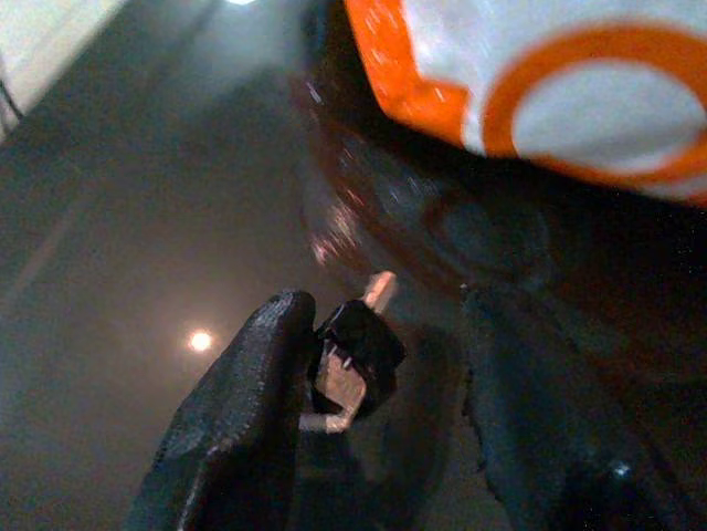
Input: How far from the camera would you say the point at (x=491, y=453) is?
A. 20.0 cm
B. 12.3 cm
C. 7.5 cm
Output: C
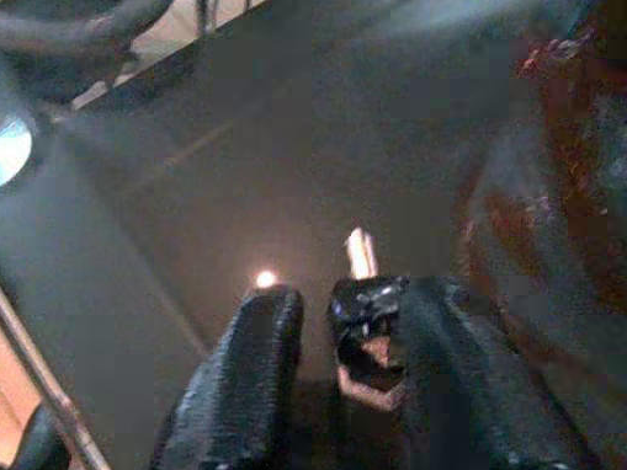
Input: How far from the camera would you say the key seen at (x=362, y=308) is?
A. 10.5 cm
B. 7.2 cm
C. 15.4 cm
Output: A
